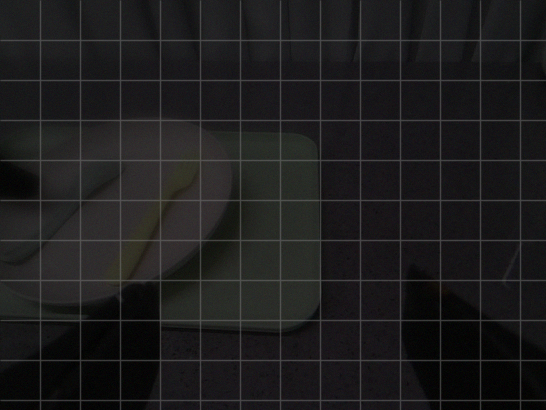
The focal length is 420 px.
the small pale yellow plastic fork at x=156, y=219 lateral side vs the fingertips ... Left
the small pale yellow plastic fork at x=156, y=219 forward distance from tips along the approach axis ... 27.8 cm
